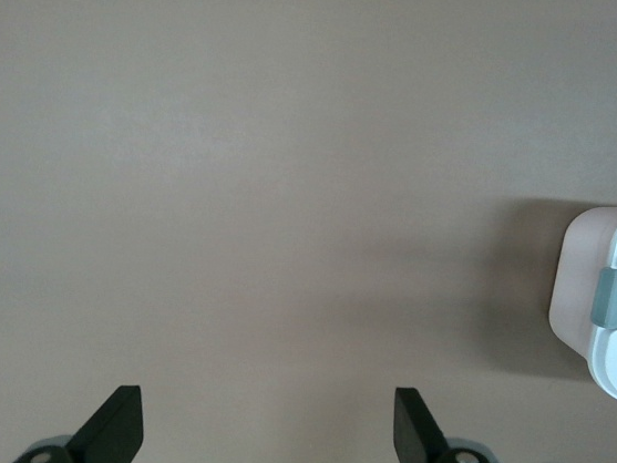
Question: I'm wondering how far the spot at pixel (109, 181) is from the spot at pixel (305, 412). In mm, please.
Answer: About 447 mm apart.

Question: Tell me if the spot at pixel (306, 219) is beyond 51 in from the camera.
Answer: no

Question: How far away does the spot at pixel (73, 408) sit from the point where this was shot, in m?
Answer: Depth: 0.641 m.

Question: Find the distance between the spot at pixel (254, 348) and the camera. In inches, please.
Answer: It's 24.8 in away.

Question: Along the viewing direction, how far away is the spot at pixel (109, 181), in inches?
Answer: Close to 23.7 in.

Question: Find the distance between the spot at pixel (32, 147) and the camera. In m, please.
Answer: Its depth is about 0.596 m.

